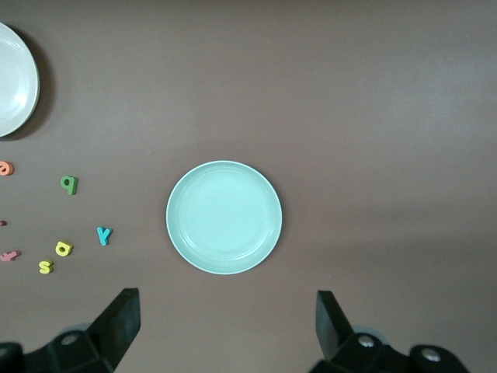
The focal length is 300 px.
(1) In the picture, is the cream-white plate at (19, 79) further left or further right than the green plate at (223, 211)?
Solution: left
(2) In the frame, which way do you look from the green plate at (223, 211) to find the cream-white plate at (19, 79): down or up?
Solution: up
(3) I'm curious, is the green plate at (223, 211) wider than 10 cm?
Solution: yes
